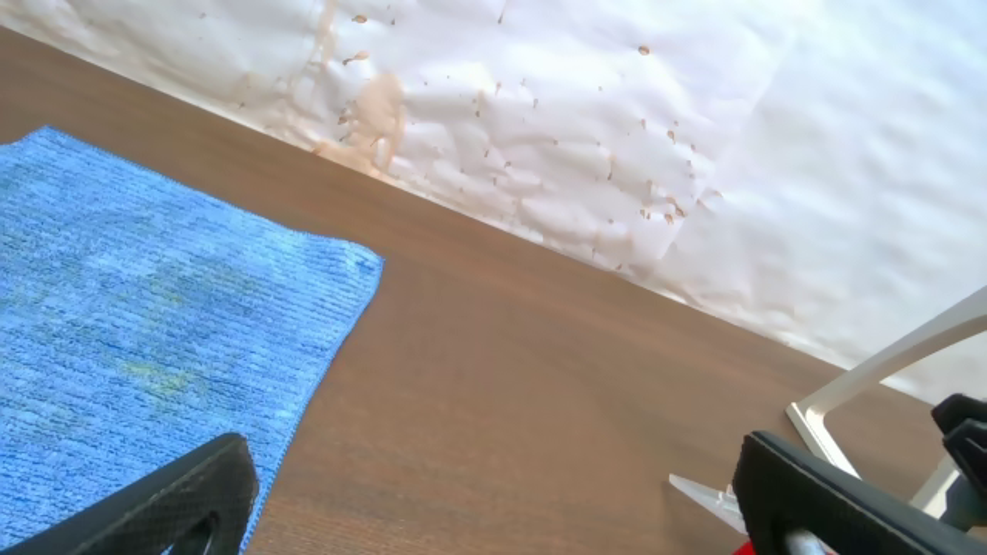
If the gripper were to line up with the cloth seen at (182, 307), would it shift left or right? Left.
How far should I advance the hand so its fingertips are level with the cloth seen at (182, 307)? 0.188 m.
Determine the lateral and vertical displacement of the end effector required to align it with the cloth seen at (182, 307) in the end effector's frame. Left: 0.201 m / down: 0.081 m.
